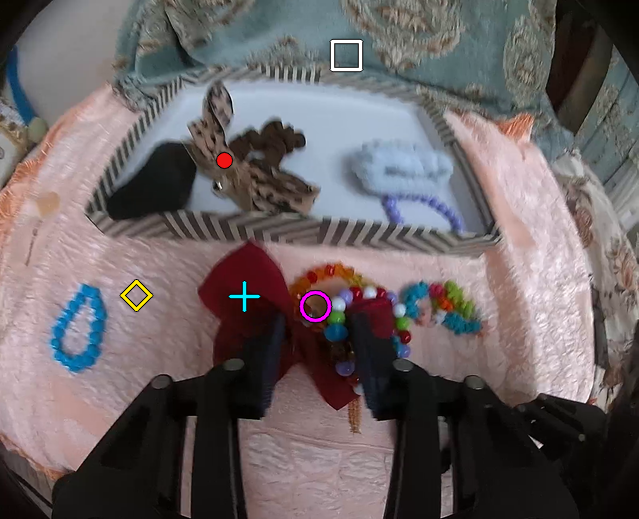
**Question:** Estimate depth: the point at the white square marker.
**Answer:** Approximately 26.5 cm.

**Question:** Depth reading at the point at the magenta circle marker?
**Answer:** 14.8 cm from the camera.

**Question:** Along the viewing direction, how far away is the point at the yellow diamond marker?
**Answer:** Roughly 13.3 cm.

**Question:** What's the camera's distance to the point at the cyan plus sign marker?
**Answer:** The point at the cyan plus sign marker sits about 12.0 cm away.

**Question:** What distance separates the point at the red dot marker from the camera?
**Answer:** It's roughly 17.0 cm from the lens.

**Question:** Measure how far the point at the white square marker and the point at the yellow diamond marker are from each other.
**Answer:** Around 38.6 cm.

